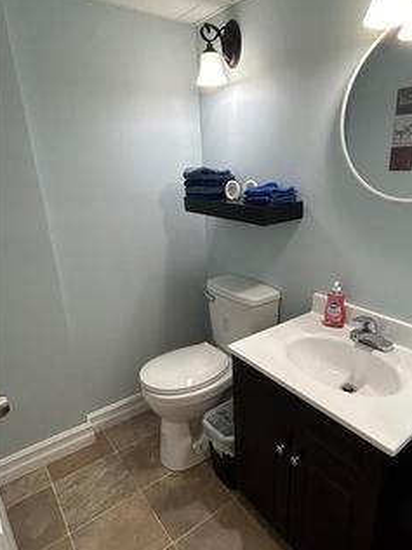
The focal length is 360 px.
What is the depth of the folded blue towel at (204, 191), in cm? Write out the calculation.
Endpoints: (184, 189), (224, 190)
Real size ≈ 19.4 cm
Size in pixels = √((224 - 184)² + (190 - 189)²) = 40 px
Distance = focal length · real size / size in pixels = 360 · 19.4 / 40 = 174.6 cm
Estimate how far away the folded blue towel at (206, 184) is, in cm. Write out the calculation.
Endpoints: (184, 184), (227, 182)
Real size ≈ 20.7 cm
Size in pixels = √((227 - 184)² + (184 - 182)²) = 43 px
Distance = focal length · real size / size in pixels = 360 · 20.7 / 43 = 173.3 cm
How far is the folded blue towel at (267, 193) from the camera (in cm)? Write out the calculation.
Endpoints: (244, 192), (297, 192)
Real size ≈ 21.7 cm
Size in pixels = 297 - 244 = 53 px
Distance = focal length · real size / size in pixels = 360 · 21.7 / 53 = 147.4 cm
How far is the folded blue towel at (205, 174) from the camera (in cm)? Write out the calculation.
Endpoints: (182, 175), (234, 175)
Real size ≈ 24.7 cm
Size in pixels = 234 - 182 = 52 px
Distance = focal length · real size / size in pixels = 360 · 24.7 / 52 = 171.0 cm
